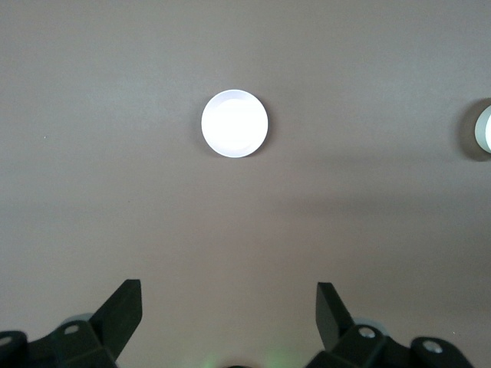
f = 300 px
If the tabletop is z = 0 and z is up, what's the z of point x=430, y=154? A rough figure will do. 0.00 m.
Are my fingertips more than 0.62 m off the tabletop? No.
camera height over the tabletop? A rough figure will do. 0.59 m.
